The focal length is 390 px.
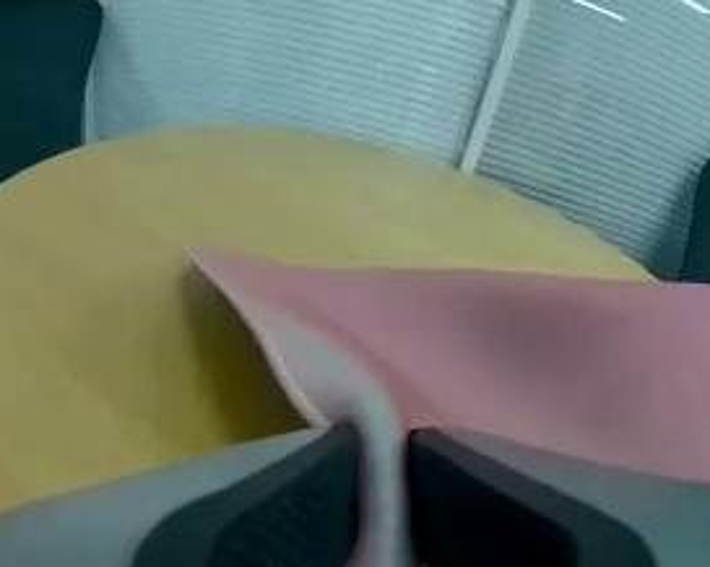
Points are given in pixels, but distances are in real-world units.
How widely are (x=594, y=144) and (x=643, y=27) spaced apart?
0.970ft

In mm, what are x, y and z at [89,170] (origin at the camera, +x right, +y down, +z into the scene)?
(-342, -138, 439)

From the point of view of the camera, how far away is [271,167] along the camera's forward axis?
0.591 metres

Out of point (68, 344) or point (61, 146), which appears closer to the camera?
point (68, 344)

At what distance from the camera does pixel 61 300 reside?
0.271m

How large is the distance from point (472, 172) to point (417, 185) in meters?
0.256

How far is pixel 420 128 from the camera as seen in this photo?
86.4cm

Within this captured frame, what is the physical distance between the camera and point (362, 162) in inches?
28.35

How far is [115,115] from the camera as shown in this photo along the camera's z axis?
0.969 meters

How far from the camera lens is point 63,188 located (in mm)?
393

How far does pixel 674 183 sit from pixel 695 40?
1.165 ft

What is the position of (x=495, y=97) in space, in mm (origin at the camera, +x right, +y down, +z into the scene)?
(312, -411, 780)

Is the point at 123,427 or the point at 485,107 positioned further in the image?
the point at 485,107

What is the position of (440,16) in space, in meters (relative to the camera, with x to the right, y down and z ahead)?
(0.183, -0.574, 0.722)

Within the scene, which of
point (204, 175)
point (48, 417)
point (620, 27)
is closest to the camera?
point (48, 417)

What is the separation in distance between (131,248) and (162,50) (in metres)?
0.808

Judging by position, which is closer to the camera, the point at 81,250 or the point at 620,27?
the point at 81,250

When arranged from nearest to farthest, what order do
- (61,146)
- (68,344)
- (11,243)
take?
(68,344)
(11,243)
(61,146)

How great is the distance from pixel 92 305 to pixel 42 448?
123mm

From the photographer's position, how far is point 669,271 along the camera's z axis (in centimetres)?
92.3

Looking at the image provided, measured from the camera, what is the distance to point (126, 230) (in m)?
0.365

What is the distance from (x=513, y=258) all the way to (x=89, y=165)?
590 mm

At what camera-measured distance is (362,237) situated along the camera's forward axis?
0.470 m
